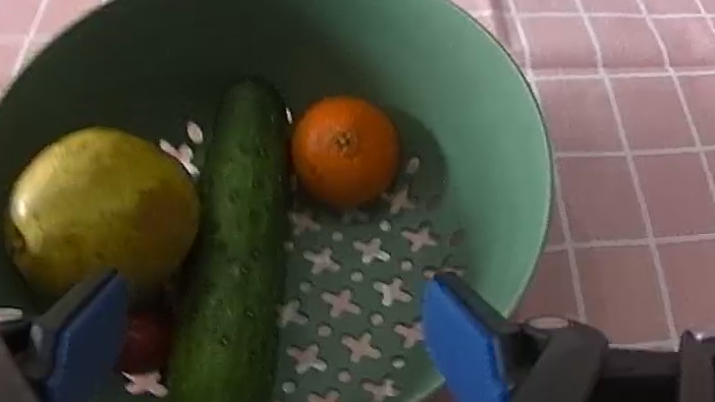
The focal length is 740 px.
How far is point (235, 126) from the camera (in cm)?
28.9
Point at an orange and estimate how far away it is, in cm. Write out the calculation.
Location: (346, 142)
Edges: (345, 96), (345, 208)
Span in pixels = 208 - 96 = 112 px
True span: about 4.4 cm
Distance = focal length * true span / span in pixels = 740 * 4.4 / 112 = 29.1 cm
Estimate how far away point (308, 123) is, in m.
0.290
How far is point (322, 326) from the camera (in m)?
0.272
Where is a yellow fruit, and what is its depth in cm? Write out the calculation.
Location: (100, 200)
Edges: (8, 213), (199, 209)
Span in pixels = sqrt((199 - 8)^2 + (213 - 209)^2) = 191 px
True span: about 6.3 cm
Distance = focal length * true span / span in pixels = 740 * 6.3 / 191 = 24.4 cm
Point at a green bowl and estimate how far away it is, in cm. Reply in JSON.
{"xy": [149, 66], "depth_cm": 30.2}
